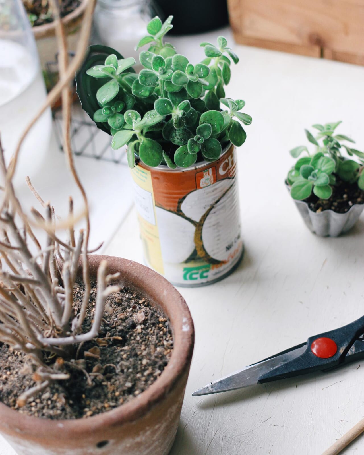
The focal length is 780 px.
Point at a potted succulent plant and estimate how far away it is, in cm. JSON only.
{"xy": [175, 149], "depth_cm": 62.5}
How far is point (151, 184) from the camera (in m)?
0.63
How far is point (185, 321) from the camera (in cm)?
55.0
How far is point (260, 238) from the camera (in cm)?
75.7
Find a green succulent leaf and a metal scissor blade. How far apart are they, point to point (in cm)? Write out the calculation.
Green succulent leaf: at (150, 152), depth ≈ 59.5 cm
Metal scissor blade: at (249, 373), depth ≈ 62.5 cm
Offset across the image ≈ 19.1 cm
Depth offset = 62.5 - 59.5 = 3.0 cm
Straight-line distance = sqrt(offset across the image^2 + depth offset^2) = sqrt(19.1^2 + 3.0^2) = 19.3 cm
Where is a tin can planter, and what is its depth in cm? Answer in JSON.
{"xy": [190, 219], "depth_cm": 65.1}
